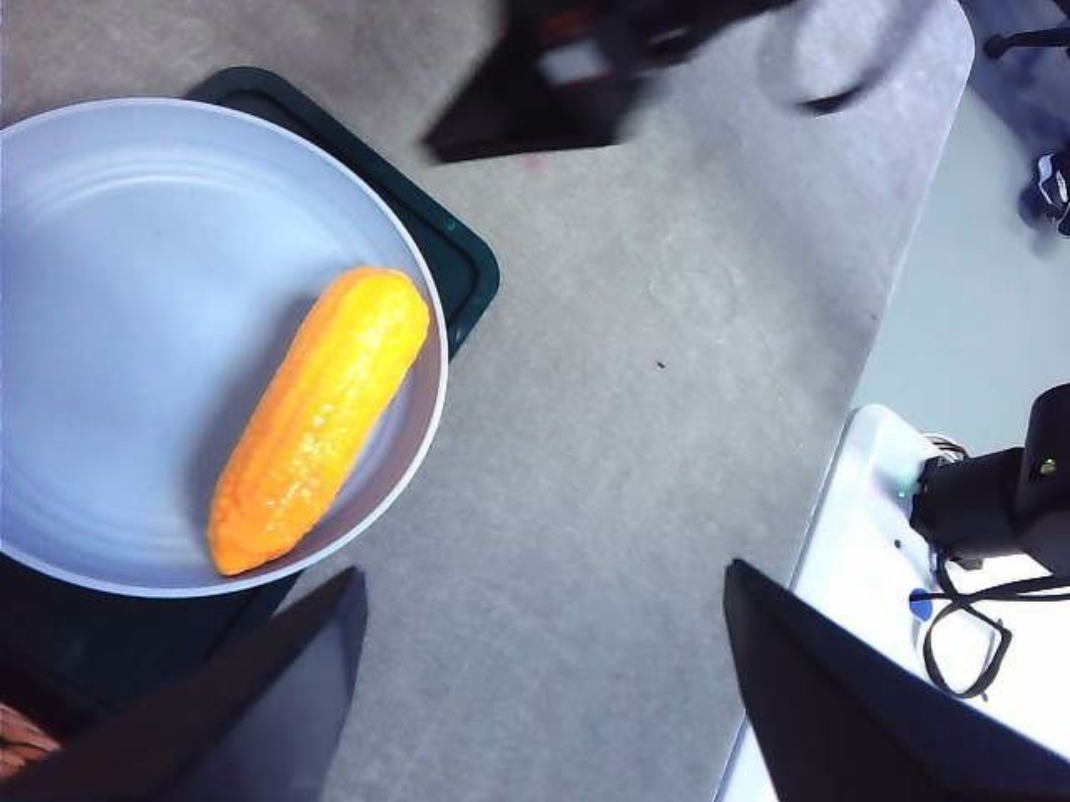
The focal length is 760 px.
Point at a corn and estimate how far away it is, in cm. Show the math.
Position in the image: (320, 420)
Edge pixels: (225, 576), (398, 270)
Apparent size = √((398 − 225)² + (576 − 270)²) = 352 px
Actual size ≈ 13.8 cm
Depth = focal length × actual size / apparent size = 760 × 13.8 / 352 = 29.8 cm
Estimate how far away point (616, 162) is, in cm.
45.8
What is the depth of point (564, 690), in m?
0.353
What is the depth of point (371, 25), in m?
0.408
